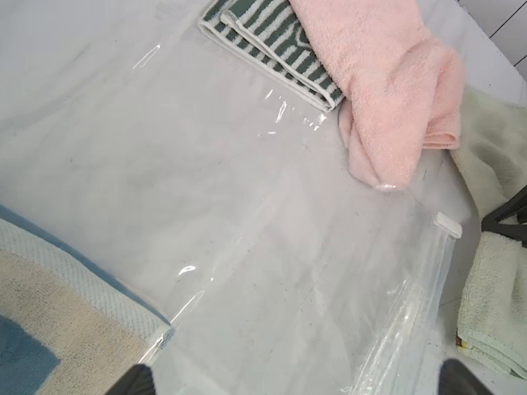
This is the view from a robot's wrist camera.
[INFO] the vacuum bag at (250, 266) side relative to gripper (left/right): left
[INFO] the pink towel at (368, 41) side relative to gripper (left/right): right
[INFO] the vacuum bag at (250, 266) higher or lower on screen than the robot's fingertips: higher
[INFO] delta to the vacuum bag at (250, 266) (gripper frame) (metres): 0.023 left, 0.133 down and 0.192 forward
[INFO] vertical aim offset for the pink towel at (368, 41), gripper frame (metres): 0.019 up
